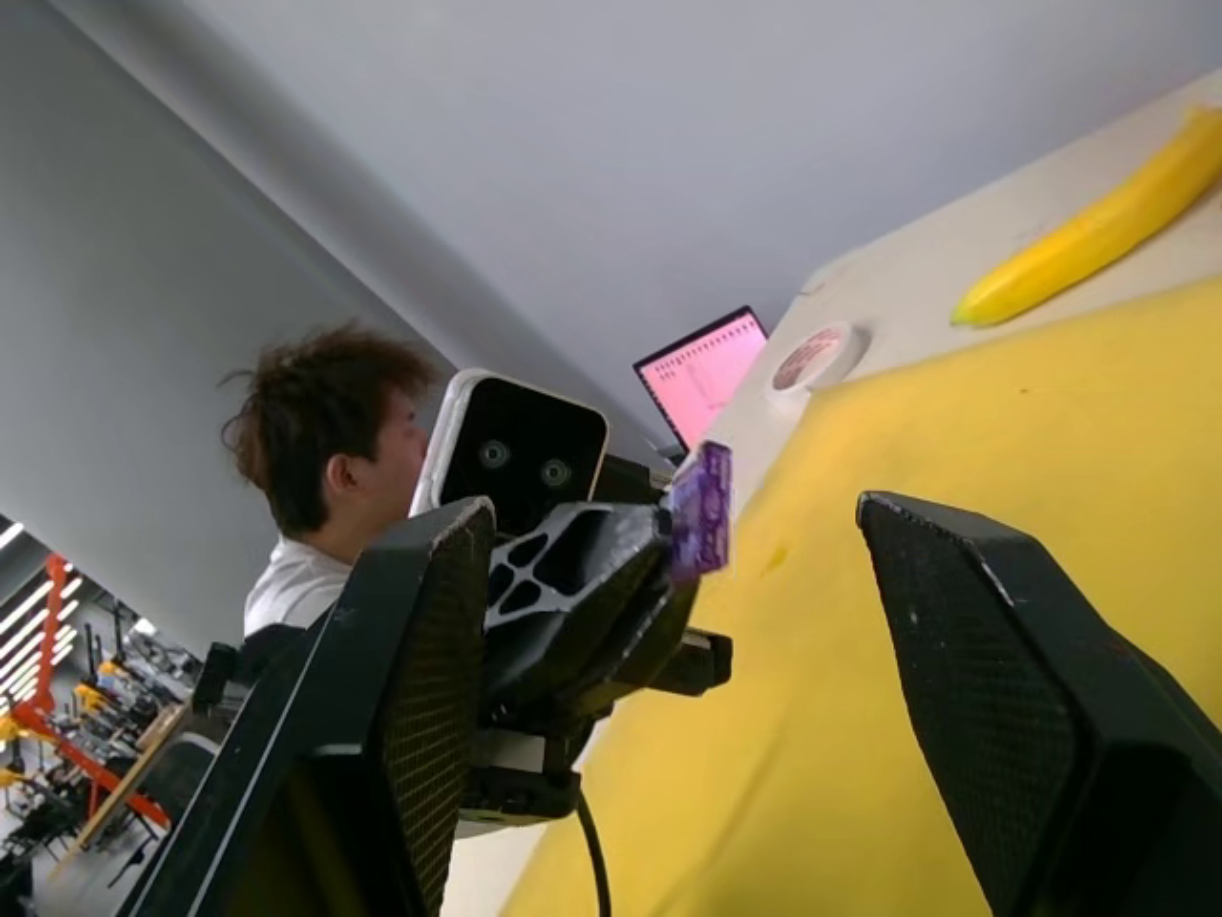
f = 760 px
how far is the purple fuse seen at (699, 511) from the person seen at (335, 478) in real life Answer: Around 87.1 cm.
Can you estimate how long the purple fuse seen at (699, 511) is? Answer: Around 1.8 cm.
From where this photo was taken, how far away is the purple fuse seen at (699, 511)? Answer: Around 10.0 cm.
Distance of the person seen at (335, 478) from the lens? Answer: Around 90.1 cm.
